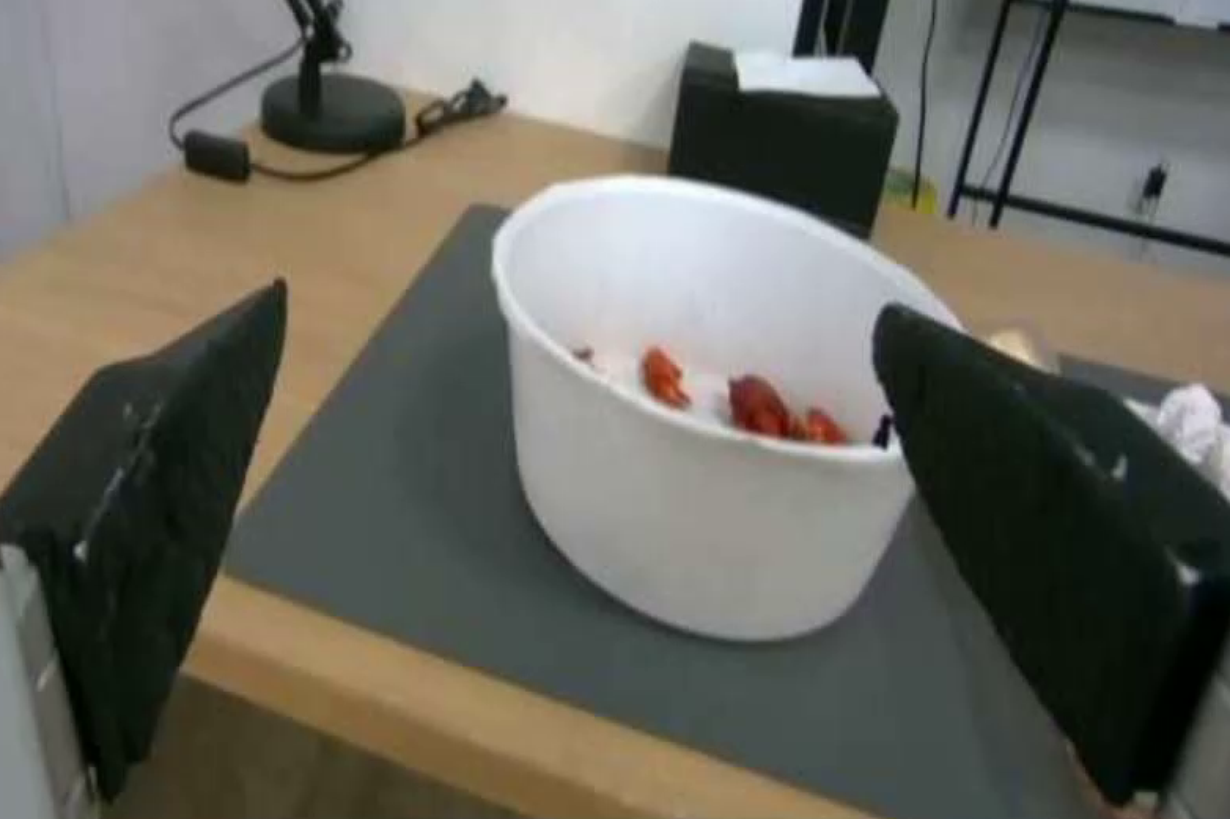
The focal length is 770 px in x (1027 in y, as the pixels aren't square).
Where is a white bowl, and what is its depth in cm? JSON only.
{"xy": [725, 533], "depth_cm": 31.3}
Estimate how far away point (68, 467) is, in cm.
8.5
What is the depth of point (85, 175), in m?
1.10
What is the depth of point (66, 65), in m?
1.06
